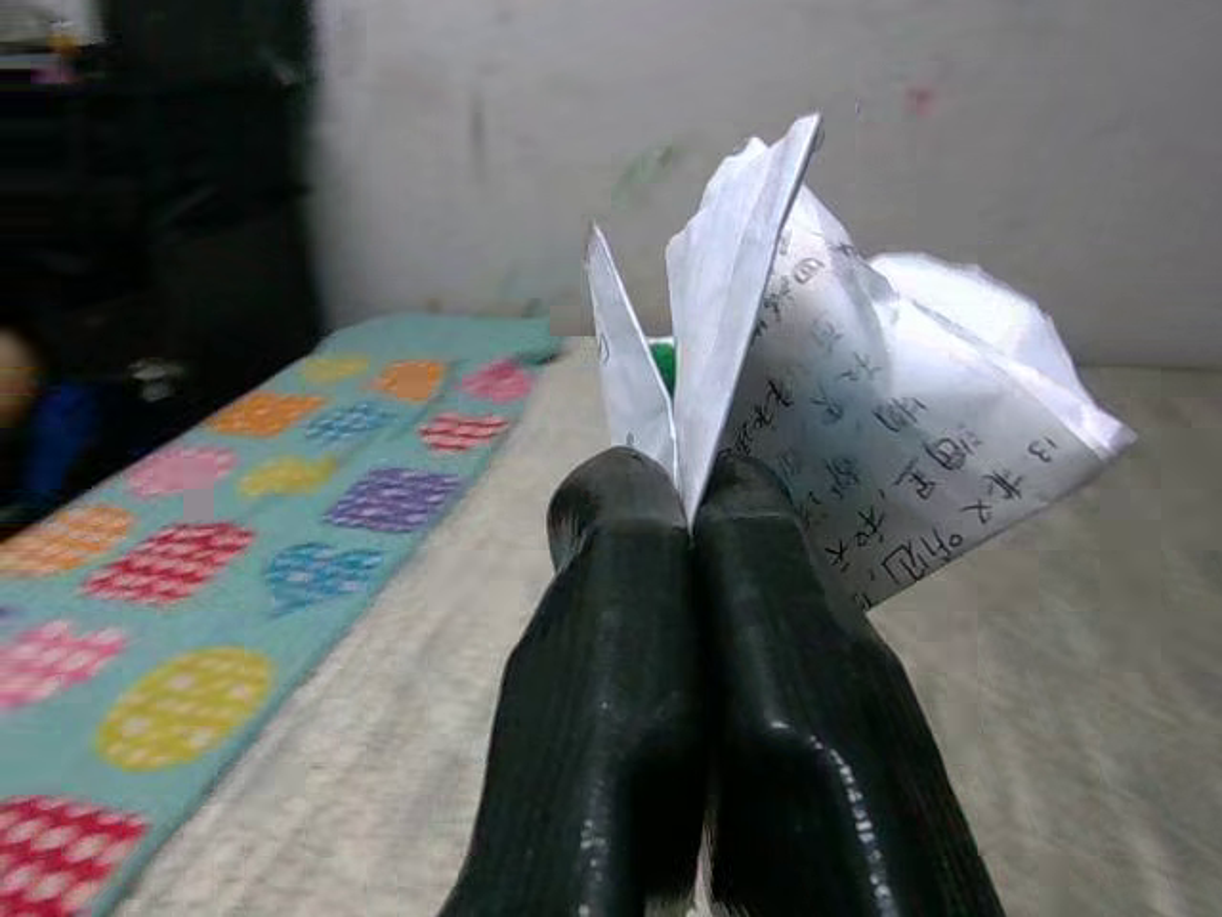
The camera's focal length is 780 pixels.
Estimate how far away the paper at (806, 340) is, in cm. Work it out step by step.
True size ~ 6.1 cm
Endpoints: (702, 200), (962, 552)
Size in pixels = sqrt((962 - 702)**2 + (552 - 200)**2) = 438 px
Distance = focal length * true size / size in pixels = 780 * 6.1 / 438 = 10.9 cm
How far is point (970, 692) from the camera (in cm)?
61.9
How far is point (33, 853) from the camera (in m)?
0.54
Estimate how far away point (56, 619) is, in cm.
75.1
